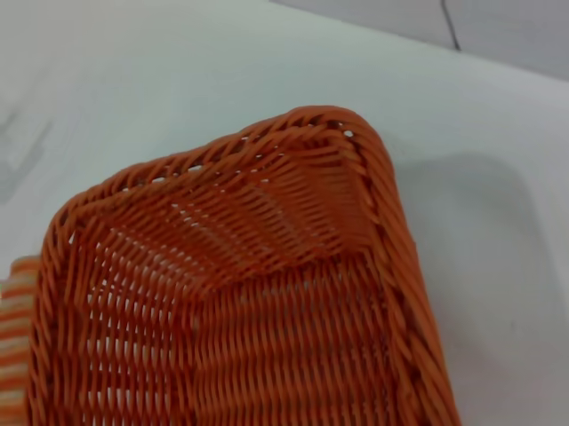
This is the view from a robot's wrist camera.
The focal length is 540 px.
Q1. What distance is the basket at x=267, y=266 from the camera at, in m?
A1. 0.315 m or so.

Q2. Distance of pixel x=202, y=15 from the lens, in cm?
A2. That's 45.7 cm.

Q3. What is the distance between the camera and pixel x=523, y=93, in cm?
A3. Around 31.9 cm.

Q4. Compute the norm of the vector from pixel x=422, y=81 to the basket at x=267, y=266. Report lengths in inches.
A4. 6.2 in or so.

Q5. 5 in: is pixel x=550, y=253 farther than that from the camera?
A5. yep

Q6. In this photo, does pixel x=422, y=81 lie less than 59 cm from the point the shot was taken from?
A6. yep

